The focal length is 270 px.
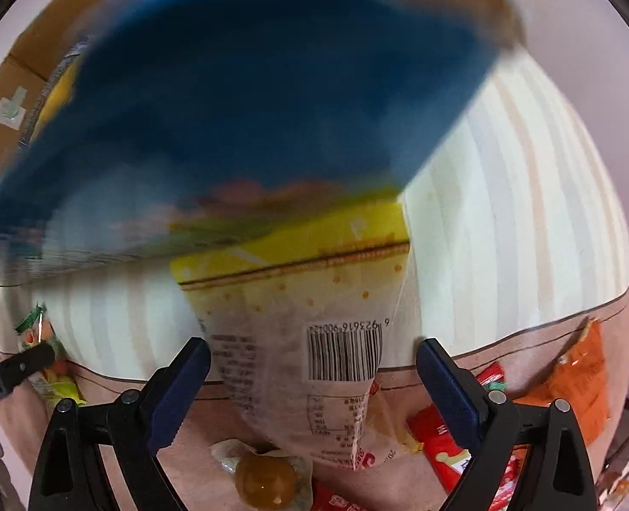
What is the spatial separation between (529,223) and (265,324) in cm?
16.7

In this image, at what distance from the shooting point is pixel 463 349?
4.75 inches

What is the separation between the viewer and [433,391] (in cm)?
9.6

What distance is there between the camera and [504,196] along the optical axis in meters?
0.126

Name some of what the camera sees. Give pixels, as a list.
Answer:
- wrapped amber candy [264, 481]
- orange packet [580, 387]

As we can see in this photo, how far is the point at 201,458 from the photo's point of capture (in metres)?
0.126

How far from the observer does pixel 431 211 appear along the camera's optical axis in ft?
0.433

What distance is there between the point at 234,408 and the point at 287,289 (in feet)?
0.257

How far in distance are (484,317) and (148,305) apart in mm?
195

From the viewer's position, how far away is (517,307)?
118 millimetres

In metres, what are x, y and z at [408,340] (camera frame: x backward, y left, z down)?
(-0.124, -0.048, 0.043)

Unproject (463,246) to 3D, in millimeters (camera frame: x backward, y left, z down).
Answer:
(-127, -81, -6)

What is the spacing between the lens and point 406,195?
0.436 ft

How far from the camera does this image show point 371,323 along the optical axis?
122mm

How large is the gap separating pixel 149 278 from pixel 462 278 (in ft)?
0.588
